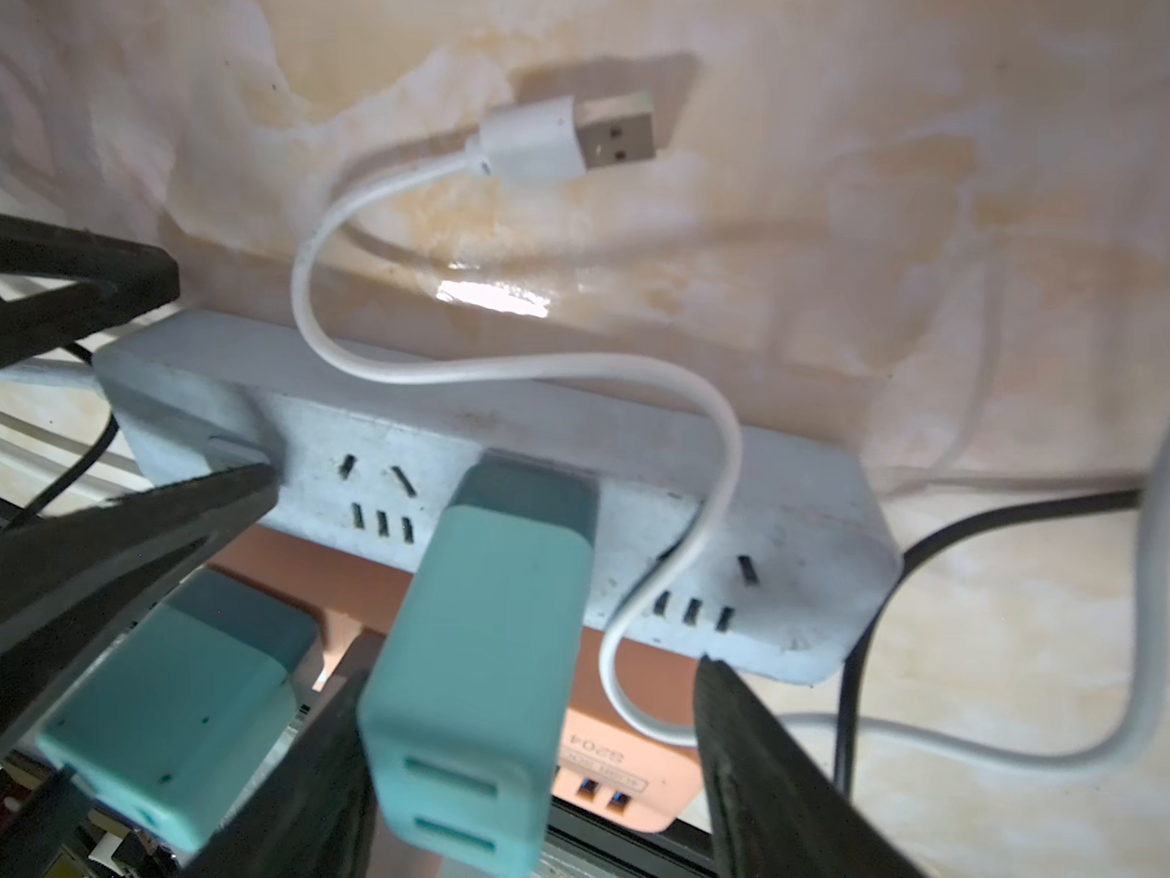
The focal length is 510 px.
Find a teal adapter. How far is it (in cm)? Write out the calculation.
Pixel: (465, 696)
Edges: (383, 647), (572, 681)
Apparent size = sqrt((572 - 383)^2 + (681 - 647)^2) = 192 px
Physical size ≈ 2.7 cm
Depth = focal length * physical size / apparent size = 510 * 2.7 / 192 = 7.2 cm
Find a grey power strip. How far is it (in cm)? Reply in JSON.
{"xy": [218, 388], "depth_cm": 11.3}
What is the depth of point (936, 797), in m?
0.157
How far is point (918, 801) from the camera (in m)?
0.161
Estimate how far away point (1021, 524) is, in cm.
10.7
